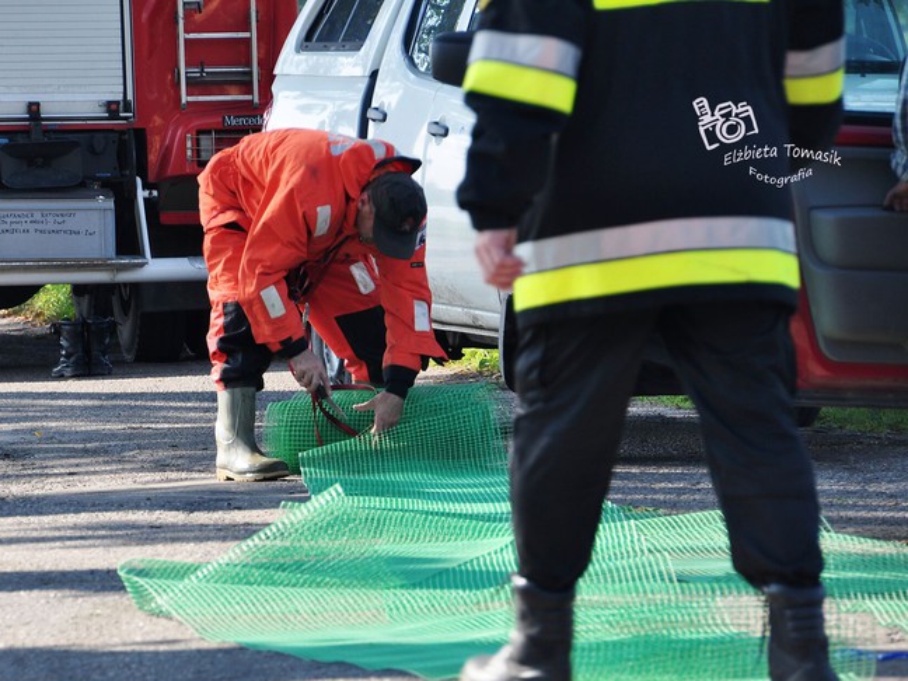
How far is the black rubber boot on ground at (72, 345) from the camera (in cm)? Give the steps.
Edges: (70, 319), (69, 379)
Real span: about 34.5 cm
Apparent span = sqrt((70 - 69)^2 + (379 - 319)^2) = 60 px
Focal length: about 3530 px
Depth = focal length * real span / apparent span = 3530 * 34.5 / 60 = 2029.8 cm
